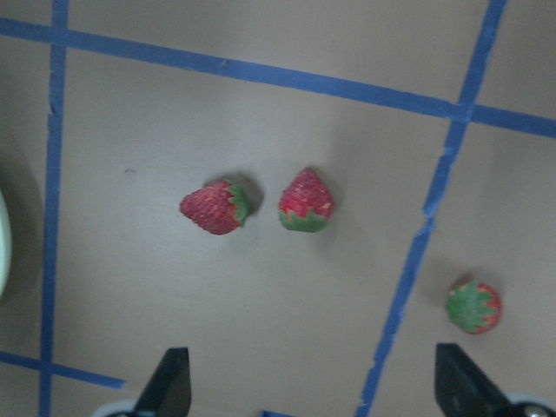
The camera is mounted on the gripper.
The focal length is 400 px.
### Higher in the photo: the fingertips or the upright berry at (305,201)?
The upright berry at (305,201).

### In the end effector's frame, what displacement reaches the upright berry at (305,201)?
Right by 0.1 in, up by 2.2 in, forward by 2.7 in.

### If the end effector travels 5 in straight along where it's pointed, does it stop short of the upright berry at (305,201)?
No.

